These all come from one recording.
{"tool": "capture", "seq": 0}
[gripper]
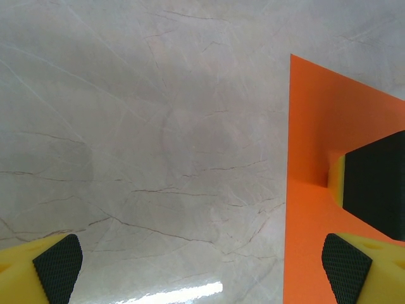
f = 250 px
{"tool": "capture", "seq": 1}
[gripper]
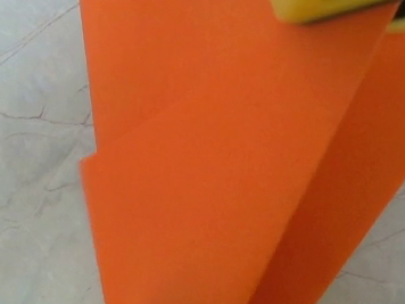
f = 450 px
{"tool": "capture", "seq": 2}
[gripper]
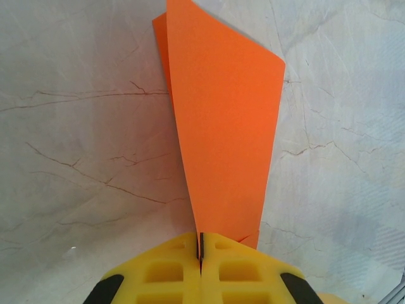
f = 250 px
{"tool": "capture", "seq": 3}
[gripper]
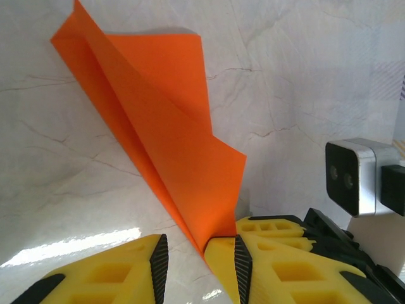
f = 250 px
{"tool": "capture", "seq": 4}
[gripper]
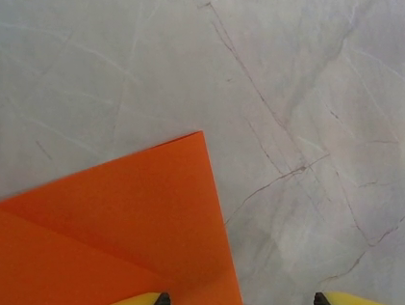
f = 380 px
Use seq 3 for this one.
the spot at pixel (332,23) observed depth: 0.250 meters
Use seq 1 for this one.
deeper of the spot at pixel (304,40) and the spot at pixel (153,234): the spot at pixel (153,234)
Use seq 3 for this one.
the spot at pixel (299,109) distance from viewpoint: 0.230 meters
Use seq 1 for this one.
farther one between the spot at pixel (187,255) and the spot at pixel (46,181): the spot at pixel (46,181)
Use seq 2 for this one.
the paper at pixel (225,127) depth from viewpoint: 0.130 meters
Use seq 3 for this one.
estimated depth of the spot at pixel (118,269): 0.070 meters
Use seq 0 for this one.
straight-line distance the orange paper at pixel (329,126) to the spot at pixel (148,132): 0.151 meters
